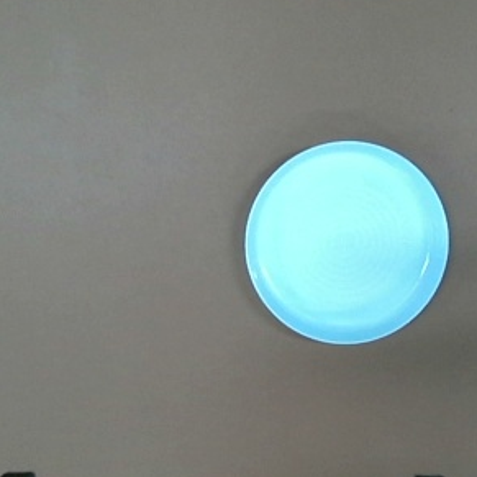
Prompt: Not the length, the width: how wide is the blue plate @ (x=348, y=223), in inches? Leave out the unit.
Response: 7.3

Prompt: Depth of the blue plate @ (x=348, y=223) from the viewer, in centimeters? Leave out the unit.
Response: 59.2

